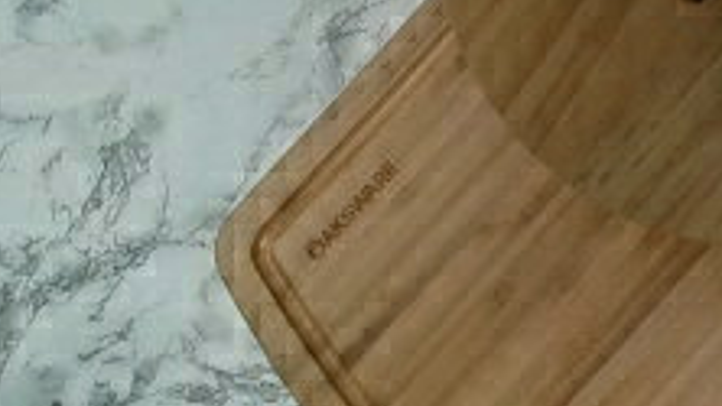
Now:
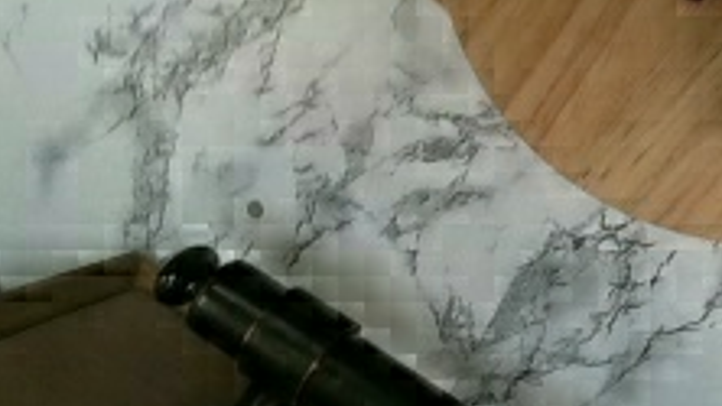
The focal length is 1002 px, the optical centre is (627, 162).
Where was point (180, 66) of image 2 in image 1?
[45, 286]
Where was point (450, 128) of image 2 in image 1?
[213, 378]
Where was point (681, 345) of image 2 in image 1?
out of view
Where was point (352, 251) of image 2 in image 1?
out of view
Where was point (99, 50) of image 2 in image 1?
out of view
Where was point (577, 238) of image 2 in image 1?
out of view
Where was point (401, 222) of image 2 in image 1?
out of view
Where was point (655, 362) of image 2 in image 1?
out of view
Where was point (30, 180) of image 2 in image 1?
out of view
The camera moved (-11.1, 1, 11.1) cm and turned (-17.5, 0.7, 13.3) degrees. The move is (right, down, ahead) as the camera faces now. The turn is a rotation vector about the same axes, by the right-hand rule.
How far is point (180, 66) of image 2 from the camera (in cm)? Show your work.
Same point in image 1: (45, 286)
Lens distortion: small
Without the rotation = (45, 286) rotated by (17.5, -0.7, -13.3) degrees = (44, 113)
Disparity in x = 44 - 180 = -136 px
Pixels from centre = 44 - 627 = -583 px
Depth = (focal length * move right - pixels from centre * move ahead) / disparity = (1002 * (-11.1) - (-583) * 11.1) / (-136) = (-11122.2 - (-6471.3)) / (-136) = -4650.9 / (-136) = 34.2 cm
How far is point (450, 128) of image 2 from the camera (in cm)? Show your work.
Same point in image 1: (213, 378)
Lens distortion: small
Without the rotation = (213, 378) rotated by (17.5, -0.7, -13.3) degrees = (236, 160)
Disparity in x = 236 - 450 = -214 px
Pixels from centre = 236 - 627 = -391 px
Depth = (focal length * move right - pixels from centre * move ahead) / disparity = (1002 * (-11.1) - (-391) * 11.1) / (-214) = (-11122.2 - (-4340.1)) / (-214) = -6782.1 / (-214) = 31.7 cm
